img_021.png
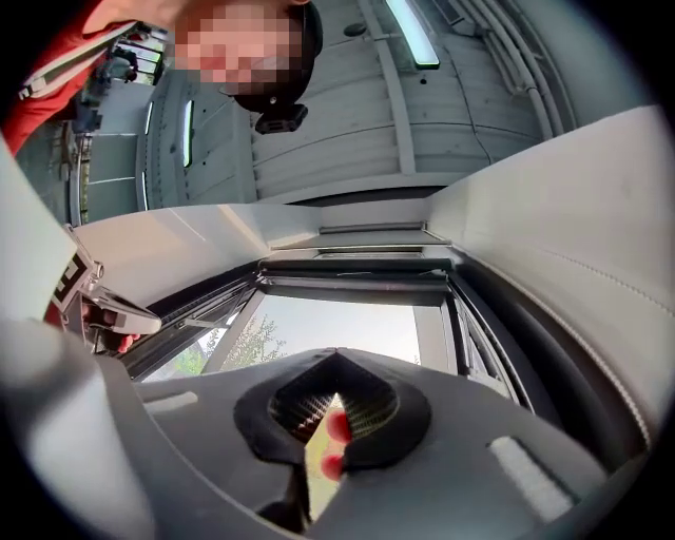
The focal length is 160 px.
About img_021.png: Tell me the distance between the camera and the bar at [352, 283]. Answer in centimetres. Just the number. 47.8
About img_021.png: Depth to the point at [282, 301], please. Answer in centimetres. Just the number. 59.7
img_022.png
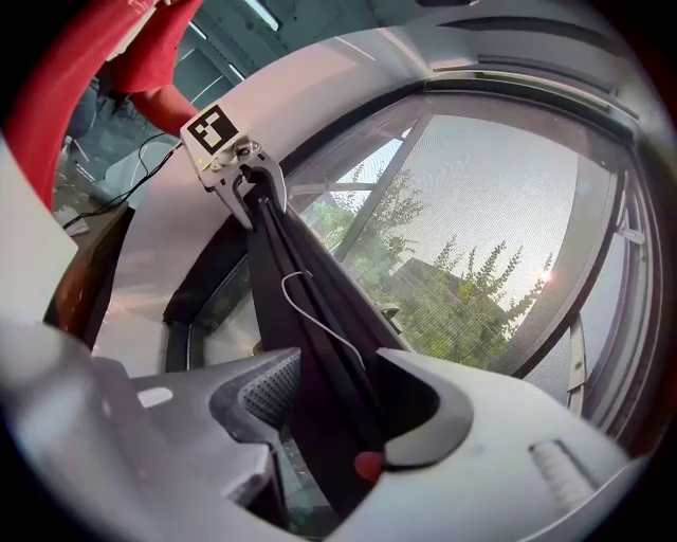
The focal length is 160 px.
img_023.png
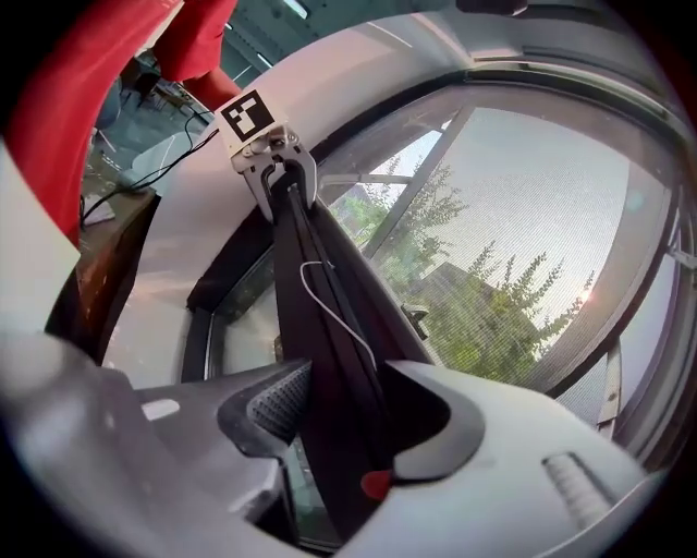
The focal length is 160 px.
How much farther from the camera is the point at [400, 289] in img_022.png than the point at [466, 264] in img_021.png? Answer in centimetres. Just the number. 12.3
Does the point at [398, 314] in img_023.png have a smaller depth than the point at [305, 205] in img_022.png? Yes.
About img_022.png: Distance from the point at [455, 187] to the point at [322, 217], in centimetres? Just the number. 44.0
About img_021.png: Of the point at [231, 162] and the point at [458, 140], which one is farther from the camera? point at [231, 162]
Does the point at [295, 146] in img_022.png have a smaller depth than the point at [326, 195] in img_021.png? Yes.
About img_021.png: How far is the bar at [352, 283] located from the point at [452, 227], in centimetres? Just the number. 41.9
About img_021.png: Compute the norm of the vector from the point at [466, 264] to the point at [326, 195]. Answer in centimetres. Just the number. 117.5
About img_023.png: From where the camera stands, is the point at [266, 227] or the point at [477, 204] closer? point at [477, 204]
